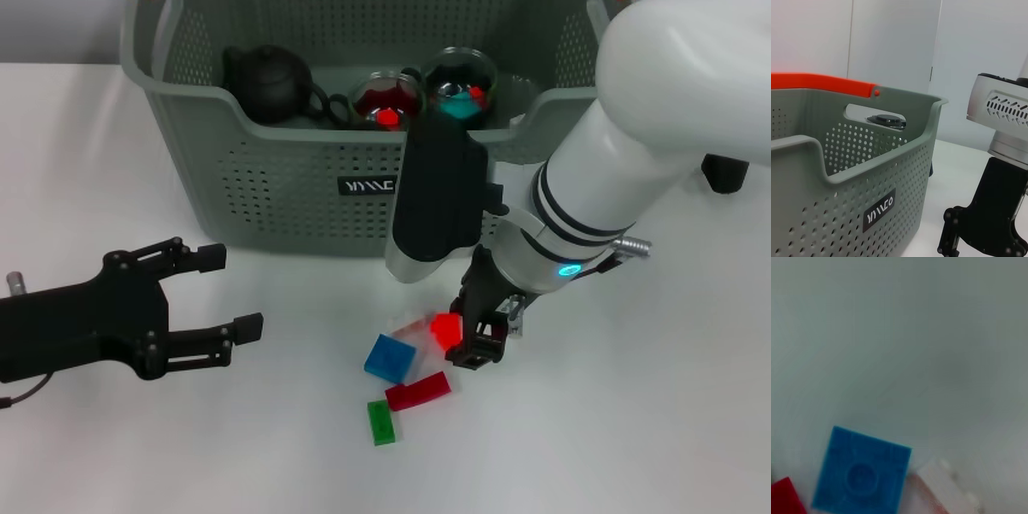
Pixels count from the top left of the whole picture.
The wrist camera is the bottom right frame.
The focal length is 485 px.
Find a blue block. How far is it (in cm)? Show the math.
Pixel: (862, 475)
Opposite edges: (821, 466), (902, 489)
Apparent size = √((902 - 821)² + (489 - 466)²) = 84 px
Actual size ≈ 3.2 cm
Depth = focal length · actual size / apparent size = 485 · 3.2 / 84 = 18.5 cm
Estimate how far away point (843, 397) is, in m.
0.201
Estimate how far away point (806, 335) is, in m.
0.206
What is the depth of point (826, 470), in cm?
18.4
